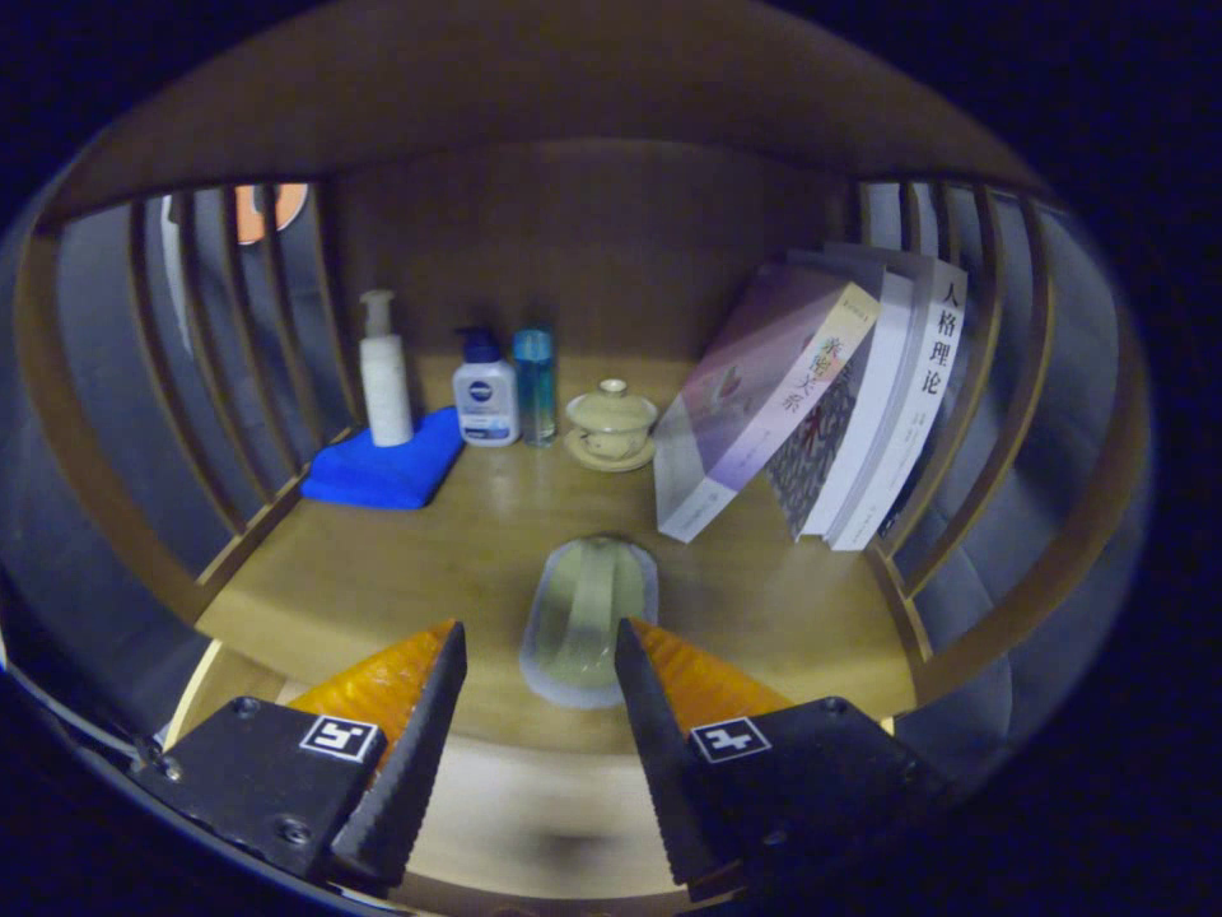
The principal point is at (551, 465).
1. how far is the books from the camera along each axis (x right, y down, z forward)? give three numbers in cm.
(15.7, -5.2, 20.5)
2. Give the 3D coordinates of the pump bottle relative to the camera origin, in cm, with the axis convention x right, y down, z forward.
(-6.2, -7.3, 38.9)
